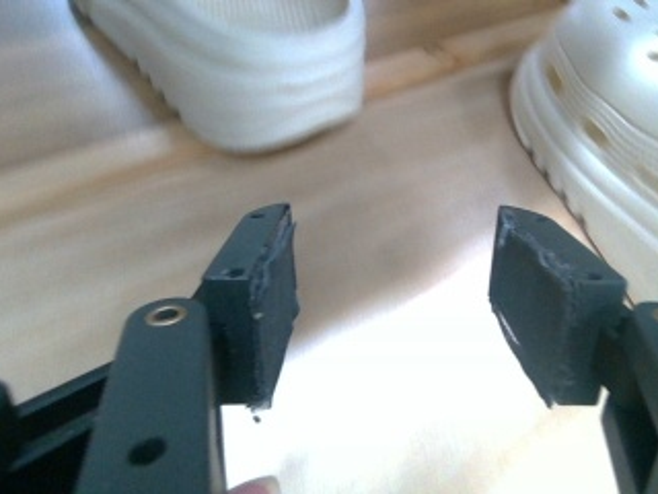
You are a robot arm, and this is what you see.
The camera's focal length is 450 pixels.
I need to know: is the spot at (615, 157) nearer the camera than the spot at (626, 377) is? (Y/N)
N.
What distance is the spot at (391, 186) from the camera at (cm)?
Around 20.8 cm.
From where this photo was taken, how far away is the spot at (321, 340) (cm)?
Depth: 16.3 cm.
